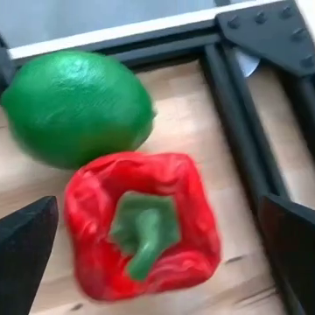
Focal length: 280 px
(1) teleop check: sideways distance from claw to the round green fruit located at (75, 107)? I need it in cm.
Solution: Left by 4.1 centimeters
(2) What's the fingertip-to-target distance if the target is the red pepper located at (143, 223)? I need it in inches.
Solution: ~0.7 inches
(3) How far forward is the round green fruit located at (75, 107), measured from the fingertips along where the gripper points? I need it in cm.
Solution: ~4.8 centimeters
